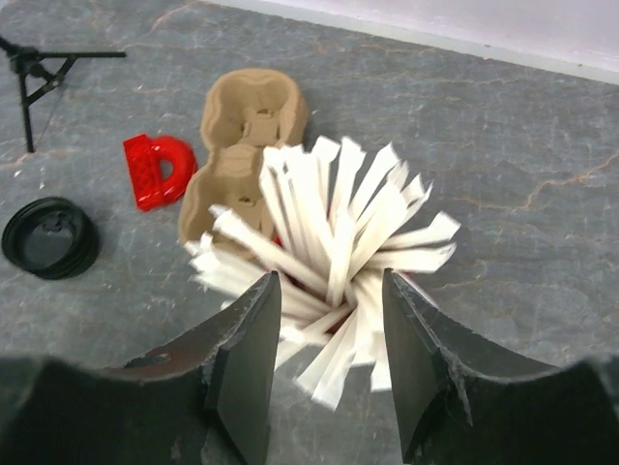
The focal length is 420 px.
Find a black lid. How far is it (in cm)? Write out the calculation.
Position in the image: (51, 241)
Edges: (12, 218), (95, 259)
Span in pixels = √((95 − 12)² + (259 − 218)²) = 93 px
Real span ≈ 10.3 cm
Distance from the camera = focal length × real span ÷ span in pixels = 420 × 10.3 ÷ 93 = 46.5 cm
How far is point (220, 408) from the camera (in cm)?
6.8
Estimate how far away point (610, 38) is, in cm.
44.4
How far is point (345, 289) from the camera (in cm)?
32.6
